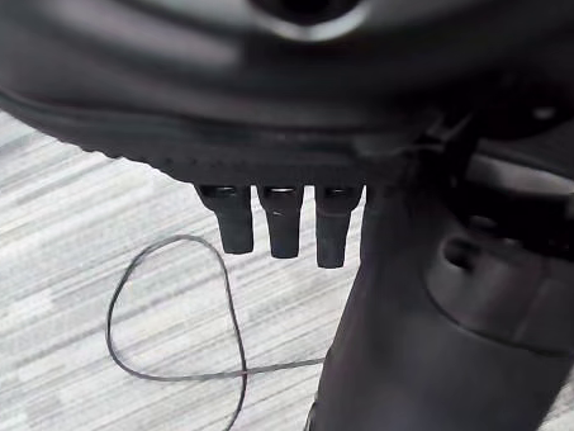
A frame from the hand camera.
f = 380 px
[request] Work out how far the surface at (382,264) is from the camera's viewpoint.
[a] 0.129 metres
[b] 0.084 metres
[reply] b
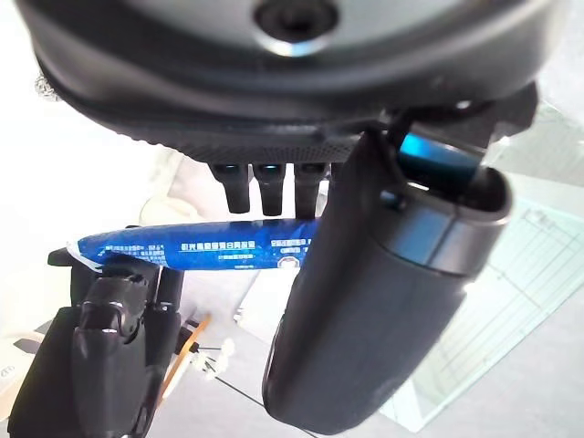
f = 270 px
[request] Work out how far the surface at (391,56) is from the camera's viewpoint.
[a] 0.023 metres
[b] 0.041 metres
[reply] b
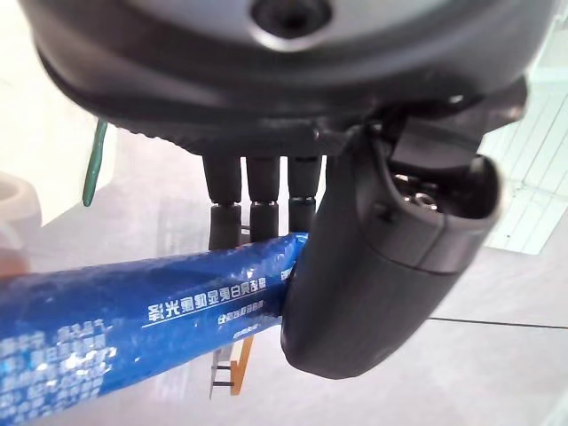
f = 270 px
[request] Work out how far the surface at (246,327) is from the camera's viewpoint.
[a] 0.200 metres
[b] 0.436 metres
[c] 0.092 metres
[reply] c
